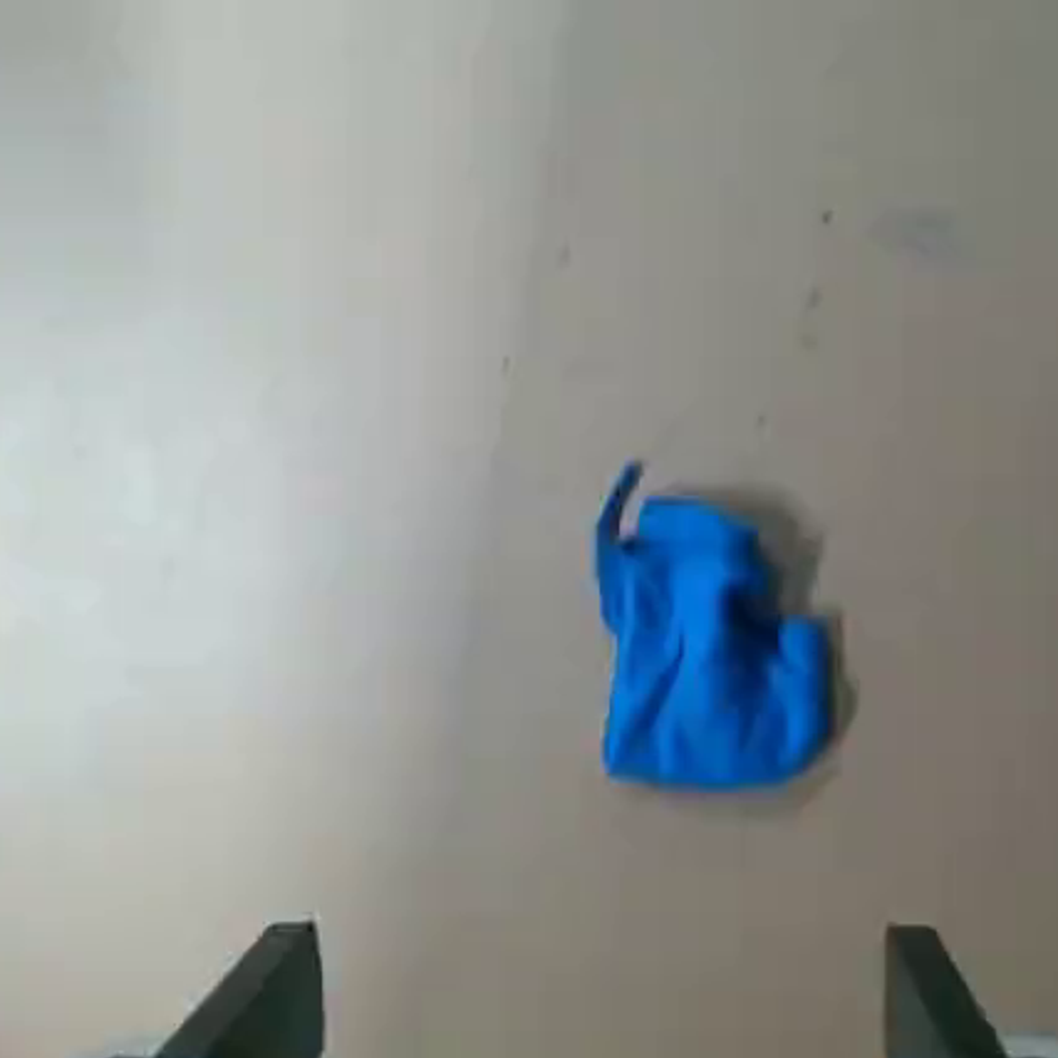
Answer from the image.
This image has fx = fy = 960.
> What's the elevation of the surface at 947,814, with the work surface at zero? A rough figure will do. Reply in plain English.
Its height is 0 cm.
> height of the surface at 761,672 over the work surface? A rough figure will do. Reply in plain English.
It's 2 cm up.
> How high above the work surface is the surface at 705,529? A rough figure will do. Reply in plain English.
It's 3 cm up.
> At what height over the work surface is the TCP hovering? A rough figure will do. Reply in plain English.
I'd estimate 34 cm.
